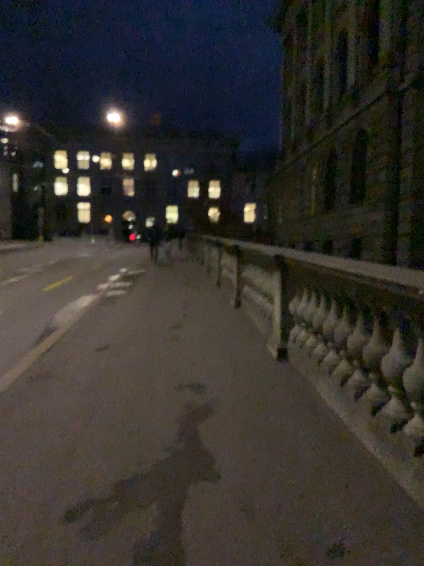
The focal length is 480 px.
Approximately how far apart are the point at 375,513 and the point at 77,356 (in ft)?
11.5

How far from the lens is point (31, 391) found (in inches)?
155

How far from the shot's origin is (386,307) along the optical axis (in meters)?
2.80

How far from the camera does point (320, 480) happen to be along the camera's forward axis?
2.44 meters

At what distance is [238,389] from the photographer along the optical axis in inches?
151

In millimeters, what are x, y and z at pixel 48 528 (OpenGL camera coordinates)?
(-723, -1119, -2125)

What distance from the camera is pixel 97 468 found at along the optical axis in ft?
8.63

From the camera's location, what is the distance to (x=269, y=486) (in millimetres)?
2406

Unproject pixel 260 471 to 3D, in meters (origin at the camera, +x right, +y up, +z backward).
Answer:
(0.27, -1.04, -2.56)

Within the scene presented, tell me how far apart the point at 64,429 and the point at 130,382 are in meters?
0.95

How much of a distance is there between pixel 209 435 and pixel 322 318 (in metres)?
1.44

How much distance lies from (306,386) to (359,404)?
2.69 ft

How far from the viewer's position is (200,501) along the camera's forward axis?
2287 mm

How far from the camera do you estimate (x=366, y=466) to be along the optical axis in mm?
2551

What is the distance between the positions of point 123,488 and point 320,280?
7.42 ft

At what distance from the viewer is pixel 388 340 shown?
2721 mm

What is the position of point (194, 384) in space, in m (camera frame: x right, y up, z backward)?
(-0.14, -0.90, -3.97)
